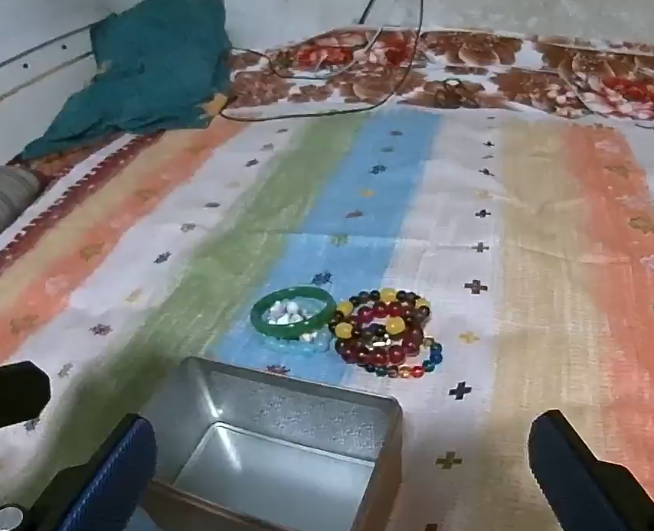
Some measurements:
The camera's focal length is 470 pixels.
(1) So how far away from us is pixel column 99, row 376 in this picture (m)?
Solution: Roughly 0.359 meters
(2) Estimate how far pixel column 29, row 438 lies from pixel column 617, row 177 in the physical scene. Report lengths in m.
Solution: Roughly 0.703 meters
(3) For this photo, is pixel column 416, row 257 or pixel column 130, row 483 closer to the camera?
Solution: Pixel column 130, row 483
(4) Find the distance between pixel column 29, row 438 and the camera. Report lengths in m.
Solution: Roughly 0.306 meters
